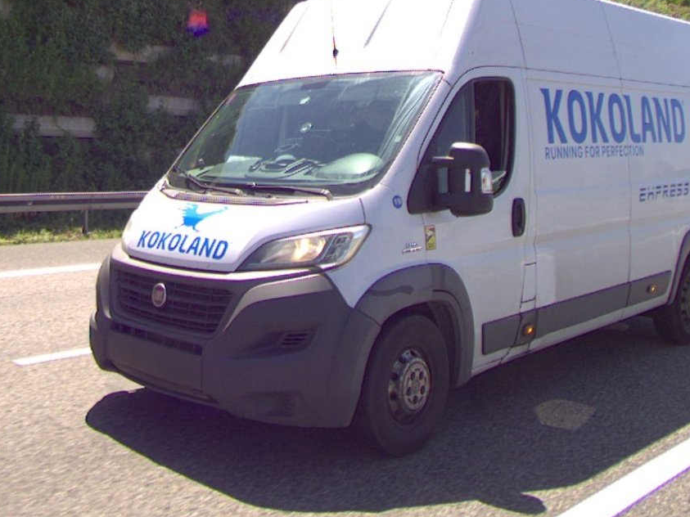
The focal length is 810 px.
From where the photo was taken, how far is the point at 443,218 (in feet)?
14.9

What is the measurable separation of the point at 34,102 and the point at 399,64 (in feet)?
44.5

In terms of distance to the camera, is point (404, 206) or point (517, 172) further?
point (517, 172)

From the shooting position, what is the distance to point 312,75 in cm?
588

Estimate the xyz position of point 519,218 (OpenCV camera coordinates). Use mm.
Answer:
(999, -238, 5032)

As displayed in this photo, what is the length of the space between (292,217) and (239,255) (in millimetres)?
439

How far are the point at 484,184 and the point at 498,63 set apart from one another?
2.69ft

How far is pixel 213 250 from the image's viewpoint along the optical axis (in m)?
4.89

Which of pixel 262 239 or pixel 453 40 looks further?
pixel 453 40

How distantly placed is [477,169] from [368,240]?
724 millimetres

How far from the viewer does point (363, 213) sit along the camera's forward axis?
4463 millimetres

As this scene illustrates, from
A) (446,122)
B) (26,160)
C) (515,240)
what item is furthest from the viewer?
(26,160)

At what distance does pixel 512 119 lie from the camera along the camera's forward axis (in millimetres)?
5515

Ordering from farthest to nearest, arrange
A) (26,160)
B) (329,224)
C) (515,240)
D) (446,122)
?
(26,160) → (515,240) → (446,122) → (329,224)

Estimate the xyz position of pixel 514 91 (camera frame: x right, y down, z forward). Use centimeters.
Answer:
(108, -105, 544)

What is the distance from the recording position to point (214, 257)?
487cm

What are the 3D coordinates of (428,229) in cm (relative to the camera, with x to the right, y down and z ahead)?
(43, -15, 445)

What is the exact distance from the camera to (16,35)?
53.2ft

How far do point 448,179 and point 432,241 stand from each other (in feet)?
1.23

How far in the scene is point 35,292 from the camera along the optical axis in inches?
324

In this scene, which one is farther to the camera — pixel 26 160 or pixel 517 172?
pixel 26 160

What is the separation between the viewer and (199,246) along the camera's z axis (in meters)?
5.00

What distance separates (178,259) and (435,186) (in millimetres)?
1663
